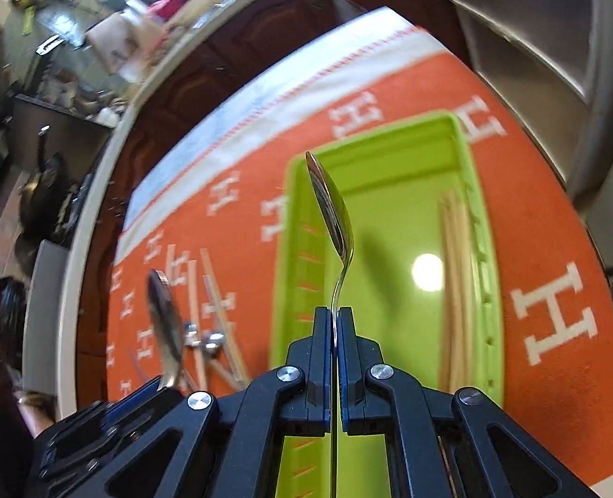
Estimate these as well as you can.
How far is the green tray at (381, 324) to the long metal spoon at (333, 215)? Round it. approximately 8 centimeters
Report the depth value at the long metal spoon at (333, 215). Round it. approximately 13 centimeters
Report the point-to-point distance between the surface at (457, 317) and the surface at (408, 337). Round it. approximately 3 centimeters
